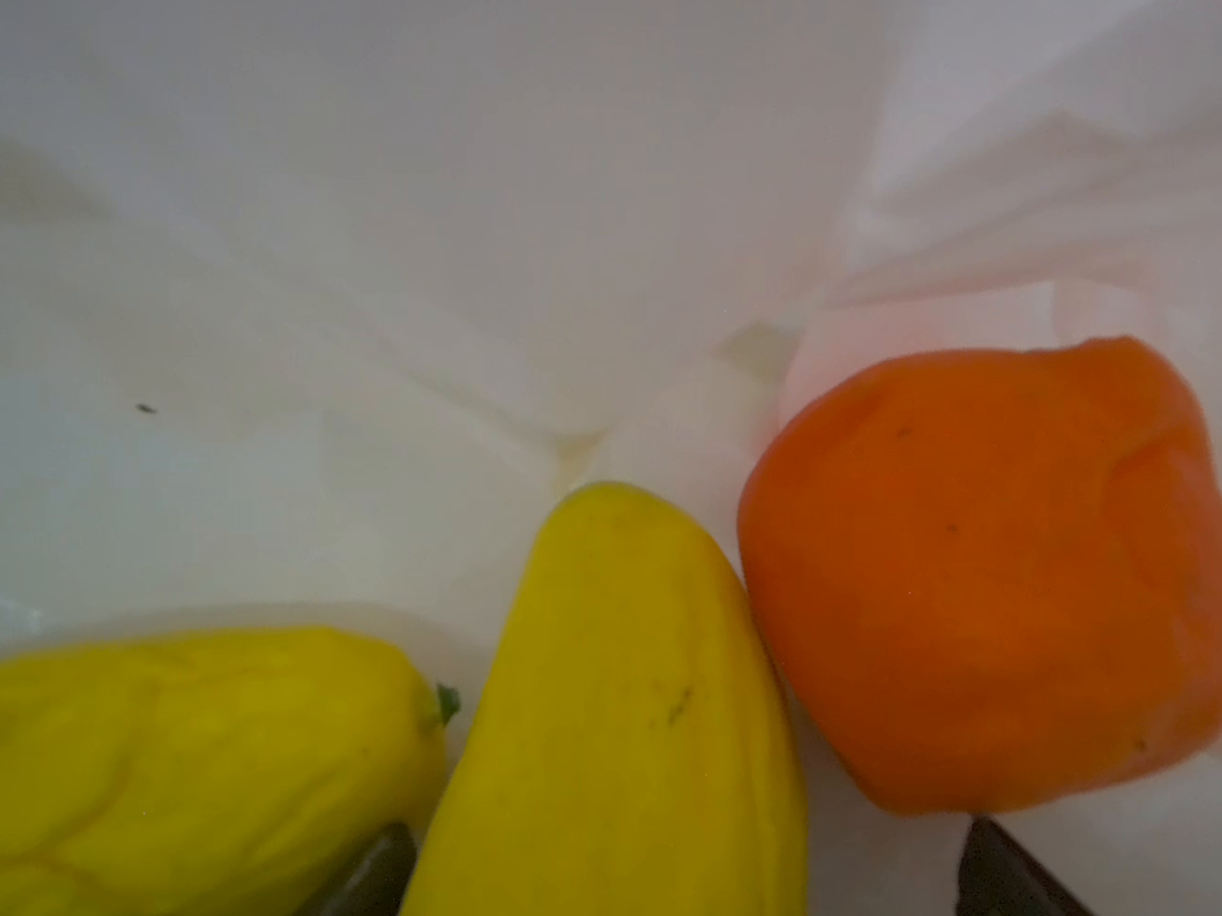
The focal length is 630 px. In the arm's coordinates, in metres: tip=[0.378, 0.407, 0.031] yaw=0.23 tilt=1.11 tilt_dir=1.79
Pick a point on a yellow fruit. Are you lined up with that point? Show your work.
Yellow fruit: pixel (615, 680)
Spot straight below the gripper: (680, 857)
Gap right in the image ≈ -0.010 m
Gap up in the image ≈ 0.017 m
Image right, in the arm's axes = (cos(yaw), sin(yaw)) = (cos(0.23), sin(0.23)) = (0.974, 0.228)
Image up, in the arm's axes = (-sin(yaw), cos(yaw)) = (-0.228, 0.974)
Move = gap right · image right + gap up · image up = -0.010 · (0.974, 0.228) + 0.017 · (-0.228, 0.974) = (-0.014, 0.014) m
Goal = tip + move = (0.378, 0.407) + (-0.014, 0.014) = (0.364, 0.421) m
Distance to move = √((-0.014)² + 0.014²) = 0.01980 m
Lined up (within 0.02 m)? 0.01980 < 0.02, so yes
